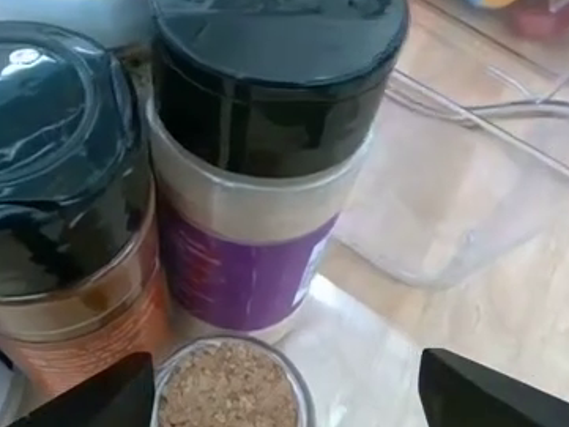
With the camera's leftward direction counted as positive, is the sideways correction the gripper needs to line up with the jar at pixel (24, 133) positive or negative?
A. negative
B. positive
B
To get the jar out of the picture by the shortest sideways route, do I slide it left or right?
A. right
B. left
B
